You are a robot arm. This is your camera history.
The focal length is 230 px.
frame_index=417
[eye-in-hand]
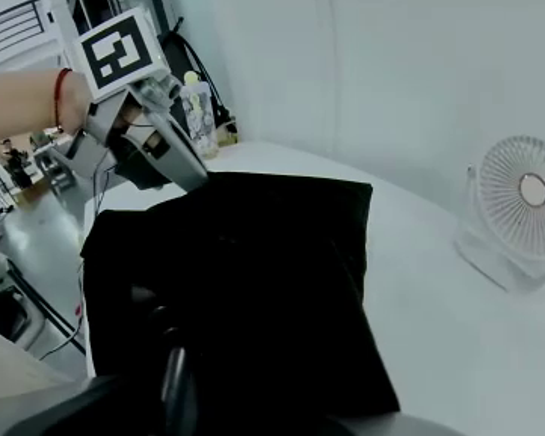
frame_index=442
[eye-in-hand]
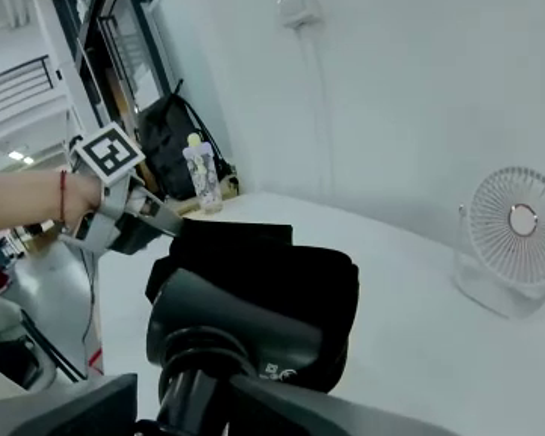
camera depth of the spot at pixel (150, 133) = 0.78 meters.
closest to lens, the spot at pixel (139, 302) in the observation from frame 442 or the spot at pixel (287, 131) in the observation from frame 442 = The spot at pixel (139, 302) in the observation from frame 442.
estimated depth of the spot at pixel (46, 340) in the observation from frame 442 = 0.49 meters.
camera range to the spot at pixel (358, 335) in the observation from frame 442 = 0.27 meters.
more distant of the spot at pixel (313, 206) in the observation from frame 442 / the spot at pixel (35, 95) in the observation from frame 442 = The spot at pixel (35, 95) in the observation from frame 442.
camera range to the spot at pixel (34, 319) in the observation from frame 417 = 0.44 meters.
